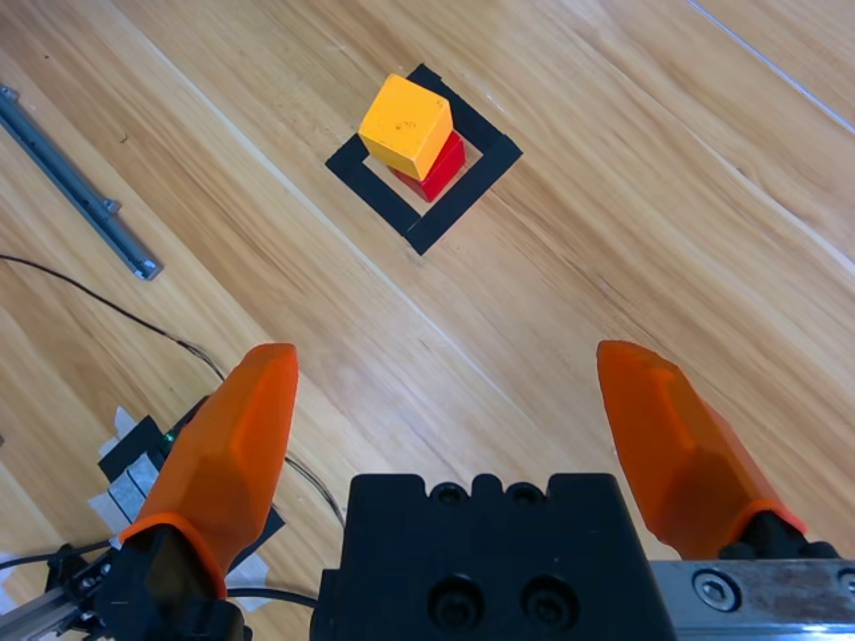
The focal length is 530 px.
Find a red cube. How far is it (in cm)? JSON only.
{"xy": [452, 156], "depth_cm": 34.4}
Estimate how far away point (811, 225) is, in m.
0.339
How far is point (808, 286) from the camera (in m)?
0.337
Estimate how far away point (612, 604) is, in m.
0.067
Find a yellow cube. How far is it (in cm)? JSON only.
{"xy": [405, 130], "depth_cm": 29.8}
